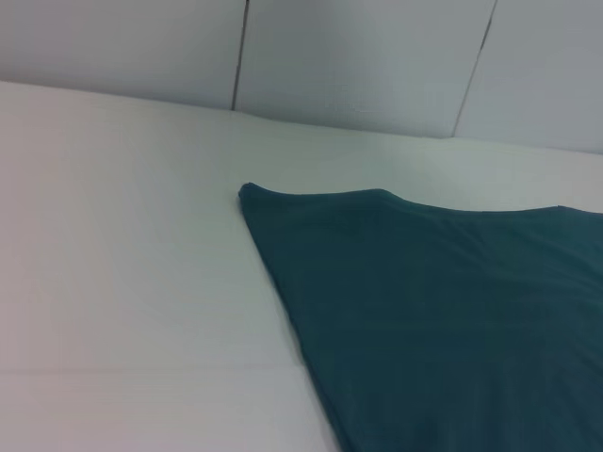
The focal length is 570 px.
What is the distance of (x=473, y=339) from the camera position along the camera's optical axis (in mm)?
438

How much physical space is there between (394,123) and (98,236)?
59.3 centimetres

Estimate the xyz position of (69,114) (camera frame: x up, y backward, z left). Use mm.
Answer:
(142, -709, 277)

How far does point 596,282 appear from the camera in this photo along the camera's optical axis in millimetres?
568

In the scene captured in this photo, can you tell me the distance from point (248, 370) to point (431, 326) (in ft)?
0.52

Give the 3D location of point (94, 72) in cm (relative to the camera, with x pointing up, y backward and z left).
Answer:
(21.0, -77.4, 26.8)

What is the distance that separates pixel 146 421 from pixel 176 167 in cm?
36.6

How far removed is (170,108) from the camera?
808 millimetres

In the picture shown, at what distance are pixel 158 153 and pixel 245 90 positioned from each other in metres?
0.23

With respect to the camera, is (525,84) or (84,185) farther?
(525,84)

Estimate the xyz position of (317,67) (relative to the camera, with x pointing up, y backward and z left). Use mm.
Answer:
(240, -849, -32)

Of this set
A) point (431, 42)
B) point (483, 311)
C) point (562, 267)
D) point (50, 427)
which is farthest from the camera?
point (431, 42)

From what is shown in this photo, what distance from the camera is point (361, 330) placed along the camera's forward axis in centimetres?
42.0

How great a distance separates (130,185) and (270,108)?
35.2 centimetres

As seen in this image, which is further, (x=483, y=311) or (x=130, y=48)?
(x=130, y=48)

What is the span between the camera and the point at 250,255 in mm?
490

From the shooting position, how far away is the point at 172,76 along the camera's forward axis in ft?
2.63

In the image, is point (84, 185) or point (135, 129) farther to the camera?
point (135, 129)

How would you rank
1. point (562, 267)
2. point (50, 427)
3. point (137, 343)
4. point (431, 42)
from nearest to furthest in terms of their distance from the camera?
point (50, 427) < point (137, 343) < point (562, 267) < point (431, 42)

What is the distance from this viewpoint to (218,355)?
0.37m

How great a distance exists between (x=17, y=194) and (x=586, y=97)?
933 millimetres

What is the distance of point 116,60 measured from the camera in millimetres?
773

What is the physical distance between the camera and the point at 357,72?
0.87m
